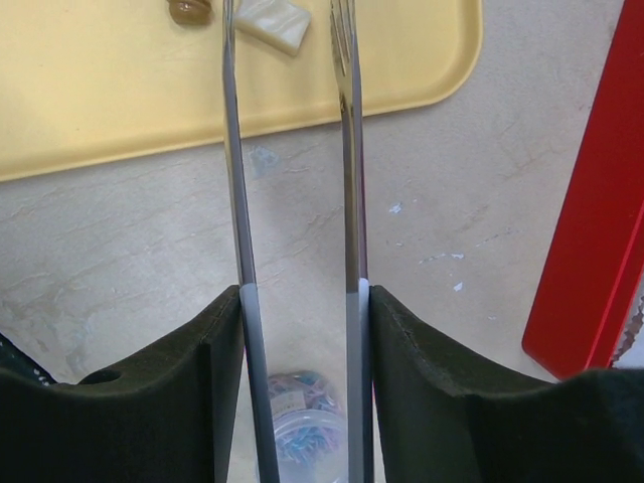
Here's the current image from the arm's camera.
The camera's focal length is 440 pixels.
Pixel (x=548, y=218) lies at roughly 28.9 cm from the camera.
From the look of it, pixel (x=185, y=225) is 24.6 cm from the camera.
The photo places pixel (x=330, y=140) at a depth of 24.8 cm.
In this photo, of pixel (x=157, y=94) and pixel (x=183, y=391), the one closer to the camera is pixel (x=183, y=391).
